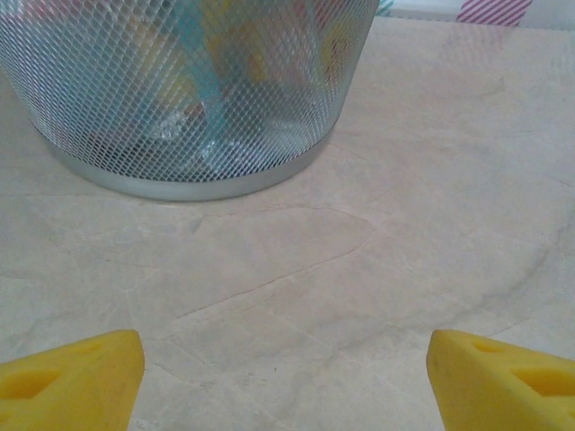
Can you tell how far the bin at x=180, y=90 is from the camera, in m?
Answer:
Close to 0.152 m.
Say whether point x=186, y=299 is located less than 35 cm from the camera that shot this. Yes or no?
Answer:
Yes
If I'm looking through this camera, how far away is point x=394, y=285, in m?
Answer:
About 0.184 m.
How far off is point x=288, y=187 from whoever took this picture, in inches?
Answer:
Maybe 8.6 in.
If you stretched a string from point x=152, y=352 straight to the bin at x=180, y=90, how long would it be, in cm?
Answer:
They're about 11.3 cm apart.
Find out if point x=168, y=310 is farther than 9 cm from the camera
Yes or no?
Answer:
Yes
